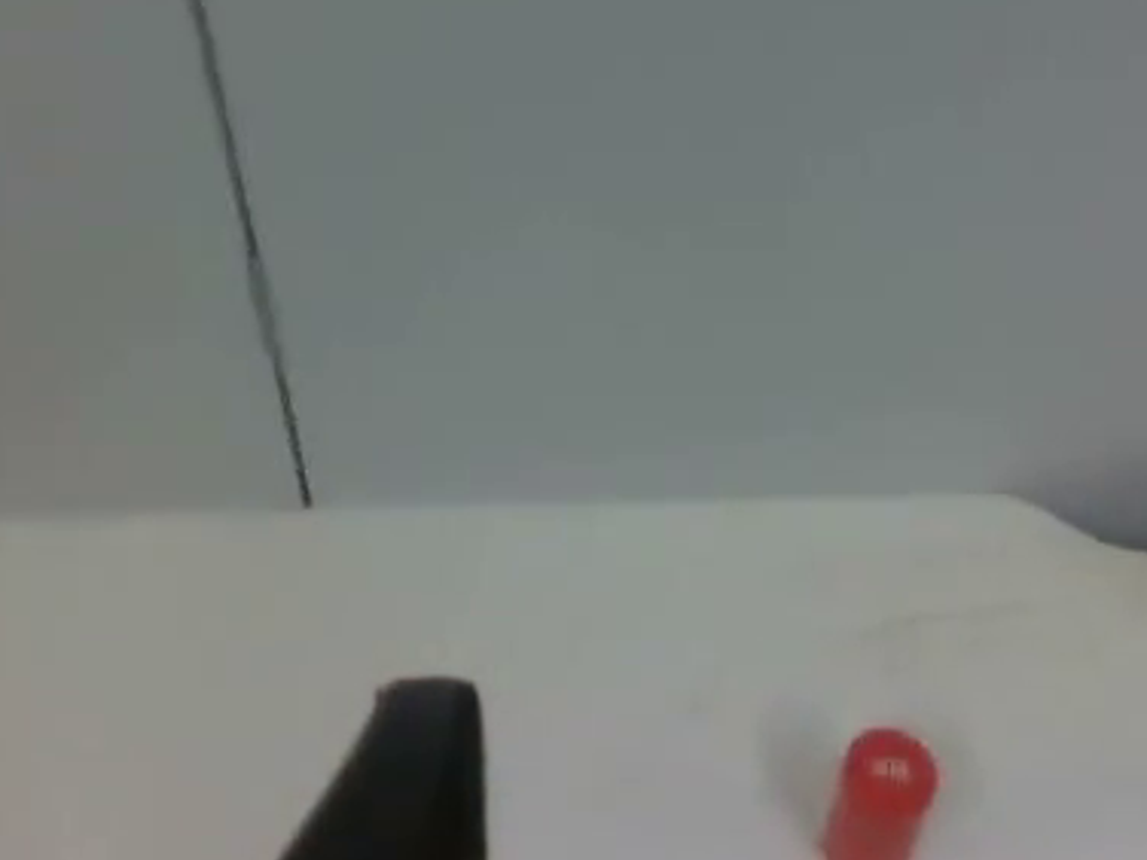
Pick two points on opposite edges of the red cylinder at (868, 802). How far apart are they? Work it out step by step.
True size ≈ 2.7 cm
Edge pixels: (836, 792), (923, 821)
Size in pixels = √((923 - 836)² + (821 - 792)²) = 92 px
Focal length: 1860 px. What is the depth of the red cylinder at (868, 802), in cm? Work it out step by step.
Distance = focal length · true size / size in pixels = 1860 · 2.7 / 92 = 54.6 cm
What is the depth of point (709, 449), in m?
0.701
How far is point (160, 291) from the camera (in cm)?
62.6
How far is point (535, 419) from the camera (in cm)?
68.6
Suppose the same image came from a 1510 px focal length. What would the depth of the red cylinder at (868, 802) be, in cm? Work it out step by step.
Distance = focal length · true size / size in pixels = 1510 · 2.7 / 92 = 44.3 cm
